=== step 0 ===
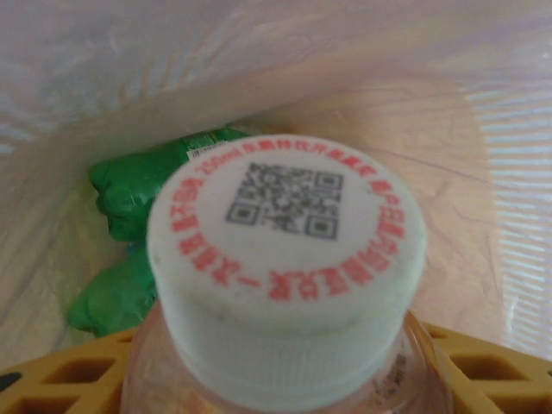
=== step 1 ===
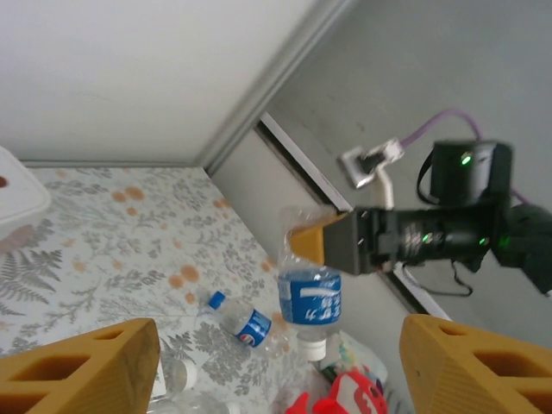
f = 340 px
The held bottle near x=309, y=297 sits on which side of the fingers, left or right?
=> Right.
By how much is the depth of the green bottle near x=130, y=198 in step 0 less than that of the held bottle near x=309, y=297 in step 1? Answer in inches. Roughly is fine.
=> 4 in.
